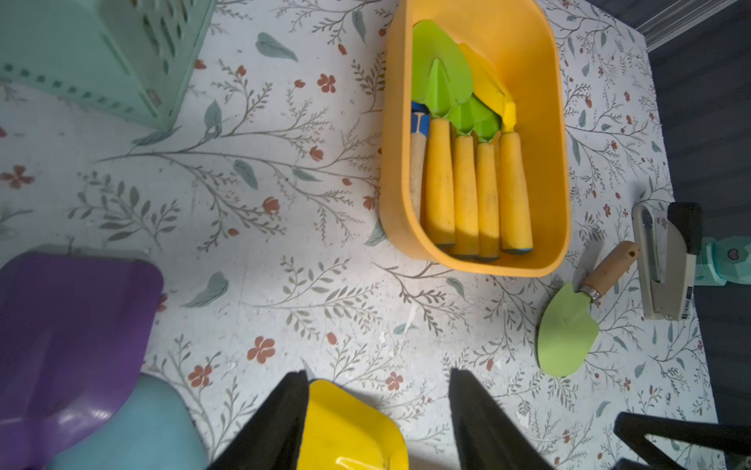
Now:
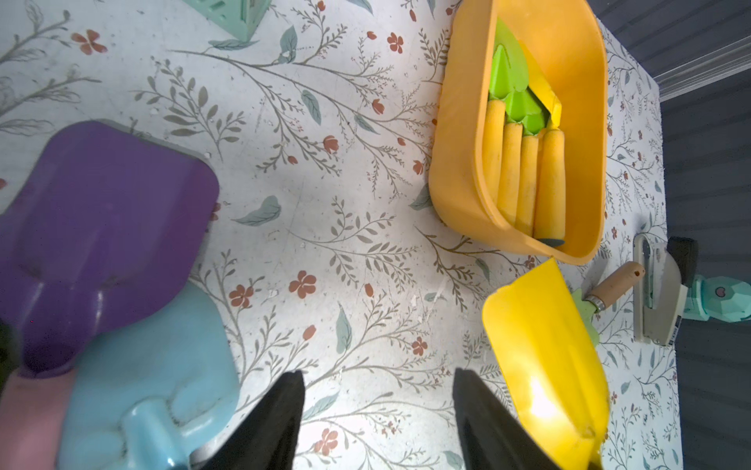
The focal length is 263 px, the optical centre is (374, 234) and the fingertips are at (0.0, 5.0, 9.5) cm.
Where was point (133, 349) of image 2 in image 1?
[96, 455]
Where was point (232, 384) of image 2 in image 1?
[202, 460]
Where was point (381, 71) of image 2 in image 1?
[315, 116]
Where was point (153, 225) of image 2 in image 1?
[96, 337]
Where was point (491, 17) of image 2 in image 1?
[405, 44]
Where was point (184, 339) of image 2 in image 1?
[146, 432]
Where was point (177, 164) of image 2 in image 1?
[115, 270]
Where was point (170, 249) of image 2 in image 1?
[116, 356]
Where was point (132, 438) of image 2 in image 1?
out of view
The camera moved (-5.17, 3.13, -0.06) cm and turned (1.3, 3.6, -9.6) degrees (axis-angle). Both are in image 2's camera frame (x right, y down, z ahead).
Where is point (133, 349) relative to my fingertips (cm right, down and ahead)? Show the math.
Same point in image 1: (96, 455)
Lens distortion: small
Corrected for the turn = (96, 455) rotated by (-1.3, -3.6, 9.6) degrees = (15, 427)
Disparity in x = 15 − 133 = -118 px
Pixels from centre = 15 − 374 = -359 px
Depth = (focal length × move right − pixels from centre × move ahead) / disparity = (263 × (-5.17) − (-359) × (-0.06)) / (-118) = (-1359.71 − 21.54) / (-118) = -1381.25 / (-118) = 11.7 cm
Right of the camera ≈ -10.8 cm
Down from the camera ≈ 4.8 cm
From the fingertips = (right, down, depth) − fingertips = (-10.8, 4.8, 11.7) − (0.0, 5.0, 9.5) = (-10.8, -0.2, 2.2) cm
Would closing now pinch that exact spot? no
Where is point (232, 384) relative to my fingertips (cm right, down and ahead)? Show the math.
Same point in image 1: (202, 460)
Lens distortion: small
Corrected for the turn = (202, 460) rotated by (-1.3, -3.6, 9.6) degrees = (135, 447)
Disparity in x = 135 − 232 = -97 px
Pixels from centre = 135 − 374 = -239 px
Depth = (focal length × move right − pixels from centre × move ahead) / disparity = (263 × (-5.17) − (-239) × (-0.06)) / (-97) = (-1359.71 − 14.34) / (-97) = -1374.05 / (-97) = 14.2 cm
Right of the camera ≈ -7.7 cm
Down from the camera ≈ 7.6 cm
From the fingertips = (right, down, depth) − fingertips = (-7.7, 7.6, 14.2) − (0.0, 5.0, 9.5) = (-7.7, 2.6, 4.7) cm
Would closing now pinch that exact spot? no
